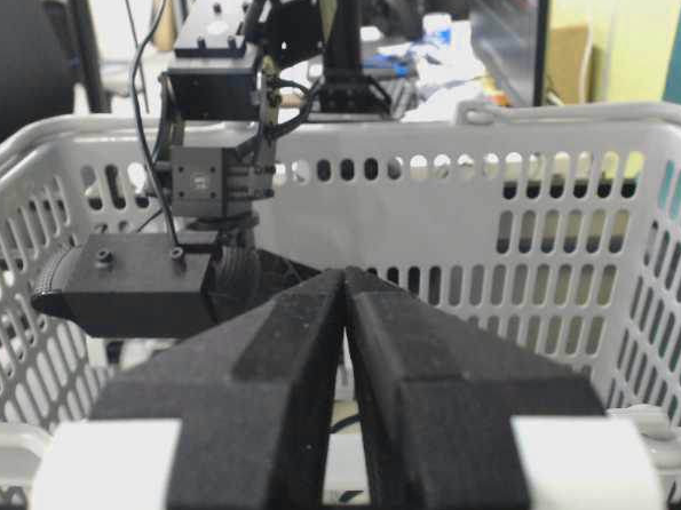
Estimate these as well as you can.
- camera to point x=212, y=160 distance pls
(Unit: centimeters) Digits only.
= 36.0
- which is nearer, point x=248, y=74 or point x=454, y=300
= point x=248, y=74
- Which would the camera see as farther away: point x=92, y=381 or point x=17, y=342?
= point x=92, y=381
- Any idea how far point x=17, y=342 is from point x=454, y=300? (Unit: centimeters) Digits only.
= 27.9
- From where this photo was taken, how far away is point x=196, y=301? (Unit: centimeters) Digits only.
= 33.7
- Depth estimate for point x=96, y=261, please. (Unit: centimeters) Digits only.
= 35.0
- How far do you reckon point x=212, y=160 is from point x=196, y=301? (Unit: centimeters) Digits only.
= 7.1
